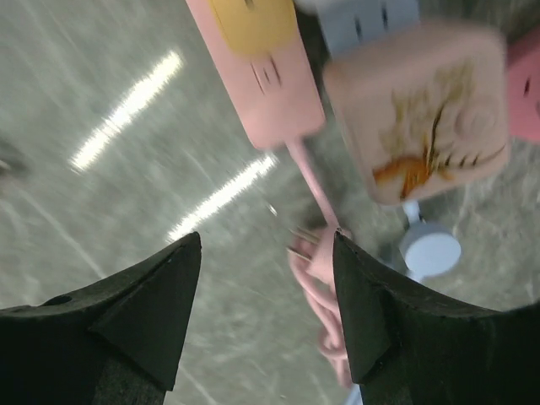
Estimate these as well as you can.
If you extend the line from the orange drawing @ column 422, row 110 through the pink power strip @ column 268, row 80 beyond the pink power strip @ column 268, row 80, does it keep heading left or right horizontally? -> Left
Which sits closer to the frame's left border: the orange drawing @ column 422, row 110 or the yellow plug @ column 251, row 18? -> The yellow plug
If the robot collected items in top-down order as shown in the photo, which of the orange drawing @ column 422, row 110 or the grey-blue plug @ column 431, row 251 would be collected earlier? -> The orange drawing
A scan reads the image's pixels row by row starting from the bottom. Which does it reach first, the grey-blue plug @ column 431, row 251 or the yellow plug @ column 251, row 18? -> The grey-blue plug
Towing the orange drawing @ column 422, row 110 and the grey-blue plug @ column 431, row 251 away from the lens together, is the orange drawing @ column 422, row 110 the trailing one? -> Yes
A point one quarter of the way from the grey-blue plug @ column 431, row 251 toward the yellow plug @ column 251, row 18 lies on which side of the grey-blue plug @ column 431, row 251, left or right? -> Left
